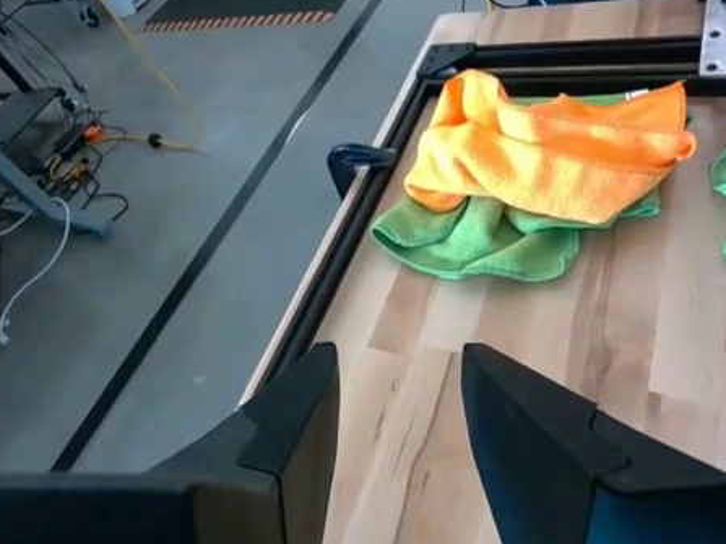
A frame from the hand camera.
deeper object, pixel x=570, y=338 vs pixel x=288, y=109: pixel x=288, y=109
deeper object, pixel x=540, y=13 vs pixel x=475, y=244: pixel x=540, y=13
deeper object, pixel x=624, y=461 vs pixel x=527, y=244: pixel x=527, y=244
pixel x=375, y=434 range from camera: 417 millimetres
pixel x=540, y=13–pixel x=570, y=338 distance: 476 millimetres
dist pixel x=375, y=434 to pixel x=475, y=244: 187 millimetres
